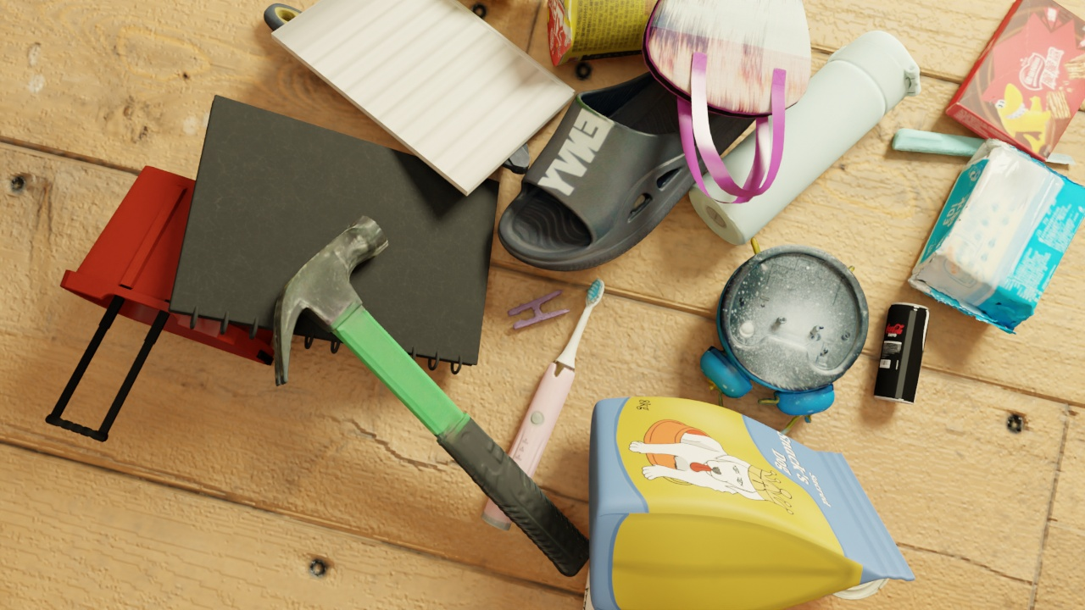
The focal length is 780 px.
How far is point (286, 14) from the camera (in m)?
0.65
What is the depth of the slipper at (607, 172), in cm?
61.9
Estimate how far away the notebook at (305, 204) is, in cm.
59.9
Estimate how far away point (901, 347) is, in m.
0.63
